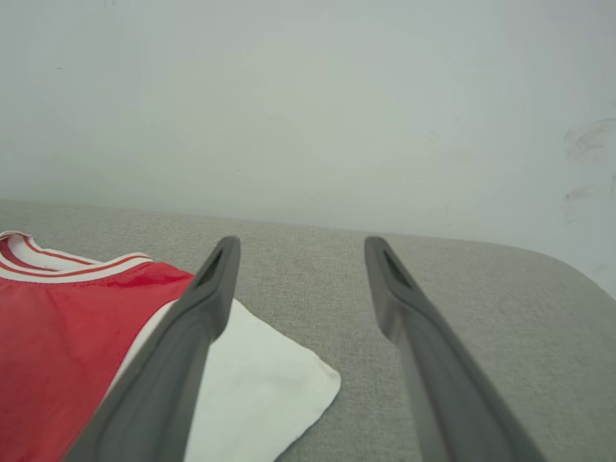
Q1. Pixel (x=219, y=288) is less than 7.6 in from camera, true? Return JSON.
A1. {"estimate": true}

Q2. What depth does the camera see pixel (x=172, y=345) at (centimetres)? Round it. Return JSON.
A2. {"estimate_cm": 7}

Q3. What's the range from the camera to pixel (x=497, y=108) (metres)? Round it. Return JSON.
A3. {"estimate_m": 0.47}

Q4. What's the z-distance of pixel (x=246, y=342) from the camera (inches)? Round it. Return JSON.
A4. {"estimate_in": 9}

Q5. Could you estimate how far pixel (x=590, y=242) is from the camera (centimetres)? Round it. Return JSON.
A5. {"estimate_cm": 57}

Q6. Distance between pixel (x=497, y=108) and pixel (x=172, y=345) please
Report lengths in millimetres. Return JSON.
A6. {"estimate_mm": 550}

